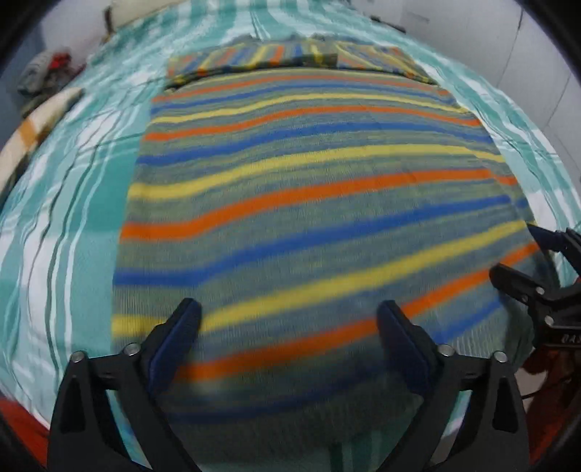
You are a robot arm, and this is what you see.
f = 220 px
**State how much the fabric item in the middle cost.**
Can't tell from the photo.

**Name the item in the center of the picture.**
A striped piece of fabric.

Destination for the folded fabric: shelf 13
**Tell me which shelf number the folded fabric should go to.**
The folded fabric should go to shelf 13.

**how far away is the point at <312, 203> from the camera in this shot
I need it in centimetres. A rough figure will do. Say it as you would aloud.**
eleven centimetres

**the spot at pixel <188, 127> vs the spot at pixel <104, 193>, which is further away**
the spot at pixel <188, 127>

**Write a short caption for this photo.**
Striped fabric between black gripper fingers

